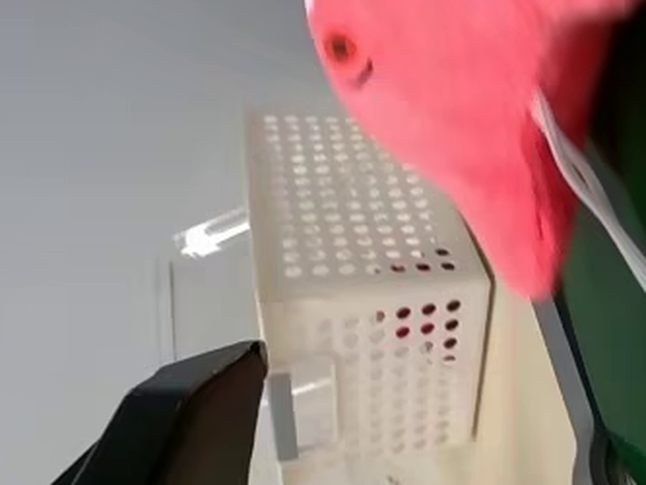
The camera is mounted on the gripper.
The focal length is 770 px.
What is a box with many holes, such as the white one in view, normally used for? Storing or holding items
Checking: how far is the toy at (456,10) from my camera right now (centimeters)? 11.4 cm
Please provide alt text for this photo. A pinkish-red plush object with an eye hangs close to the camera, in front of a white perforated container.
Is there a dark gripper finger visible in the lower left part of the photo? Yes, a dark gripper finger is visible in the lower left.
